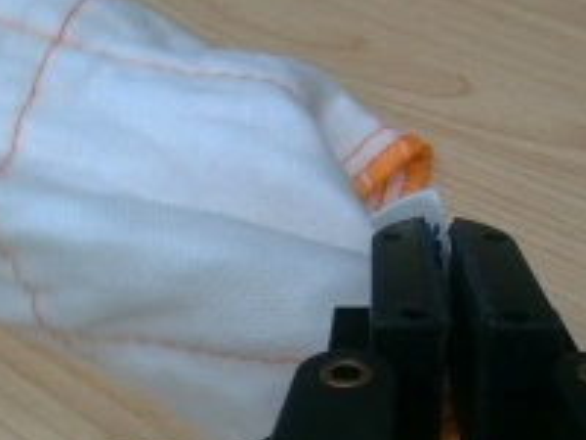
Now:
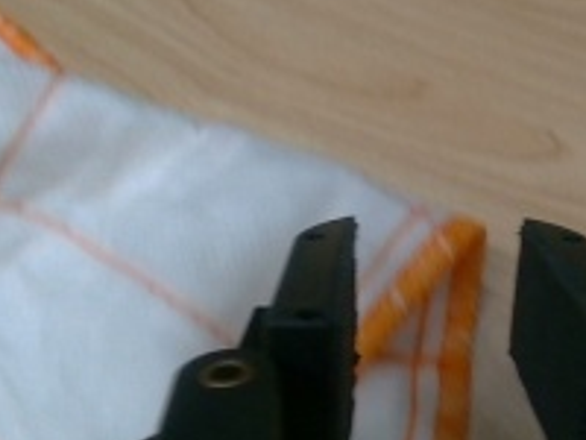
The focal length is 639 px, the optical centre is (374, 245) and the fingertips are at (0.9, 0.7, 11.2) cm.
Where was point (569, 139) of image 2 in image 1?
[476, 82]
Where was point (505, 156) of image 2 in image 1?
[425, 93]
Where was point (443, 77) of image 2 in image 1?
[380, 36]
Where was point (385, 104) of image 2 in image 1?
[331, 54]
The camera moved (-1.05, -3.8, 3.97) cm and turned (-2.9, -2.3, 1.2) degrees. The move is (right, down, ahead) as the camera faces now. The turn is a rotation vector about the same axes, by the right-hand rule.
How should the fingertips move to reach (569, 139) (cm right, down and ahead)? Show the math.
Match in image 1: (476, 82)
Lens distortion: small
With the camera's turn undone = (476, 82) rotated by (2.9, 2.3, -1.2) degrees = (500, 43)
Shift in y = 43 - 139 = -96 px
Pixels from centre = 43 - 245 = -202 px
Depth = (focal length · move down - pixels from centre · move ahead) / shift = (639 · (-3.8) - (-202) · 3.97) / (-96) = (-2428.2 - (-801.94)) / (-96) = -1626.26 / (-96) = 16.9 cm
Right of the camera = (x - centre x) · depth / focal length = (569 - 374) · 16.9 / 639 = 5.2 cm
Down from the camera = (y - centre y) · depth / focal length = (139 - 245) · 16.9 / 639 = -2.8 cm
From the fingertips = (right, down, depth) - fingertips = (5.2, -2.8, 16.9) - (0.9, 0.7, 11.2) = (4.3, -3.5, 5.7) cm
Would the fingertips close on that exact spot? no
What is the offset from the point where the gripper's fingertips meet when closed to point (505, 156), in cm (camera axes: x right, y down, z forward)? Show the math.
Match in image 1: (425, 93)
Lens distortion: small
With the camera's turn undone = (425, 93) rotated by (2.9, 2.3, -1.2) degrees = (448, 56)
Shift in y = 56 - 156 = -100 px
Pixels from centre = 56 - 245 = -189 px
Depth = (focal length · move down - pixels from centre · move ahead) / shift = (639 · (-3.8) - (-189) · 3.97) / (-100) = (-2428.2 - (-750.33)) / (-100) = -1677.87 / (-100) = 16.8 cm
Right of the camera = (x - centre x) · depth / focal length = (505 - 374) · 16.8 / 639 = 3.4 cm
Down from the camera = (y - centre y) · depth / focal length = (156 - 245) · 16.8 / 639 = -2.3 cm
From the fingertips = (right, down, depth) - fingertips = (3.4, -2.3, 16.8) - (0.9, 0.7, 11.2) = (2.5, -3.0, 5.6) cm
Would the fingertips close on that exact spot? no
